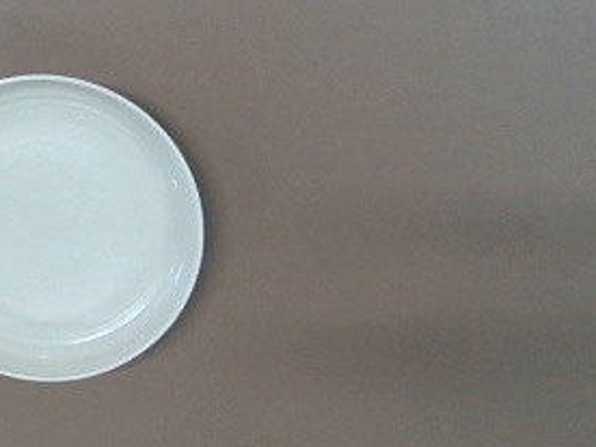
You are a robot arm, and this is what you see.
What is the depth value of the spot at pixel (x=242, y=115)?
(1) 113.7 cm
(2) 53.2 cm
(2) 53.2 cm
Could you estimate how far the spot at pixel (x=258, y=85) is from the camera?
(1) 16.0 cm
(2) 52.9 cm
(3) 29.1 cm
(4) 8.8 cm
(2) 52.9 cm
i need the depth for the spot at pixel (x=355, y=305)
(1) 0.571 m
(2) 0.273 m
(1) 0.571 m
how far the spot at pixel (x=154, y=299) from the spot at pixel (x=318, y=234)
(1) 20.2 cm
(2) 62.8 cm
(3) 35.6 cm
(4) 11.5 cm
(4) 11.5 cm
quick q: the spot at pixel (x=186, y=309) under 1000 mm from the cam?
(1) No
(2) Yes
(2) Yes
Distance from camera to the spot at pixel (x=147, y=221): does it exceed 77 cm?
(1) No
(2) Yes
(1) No
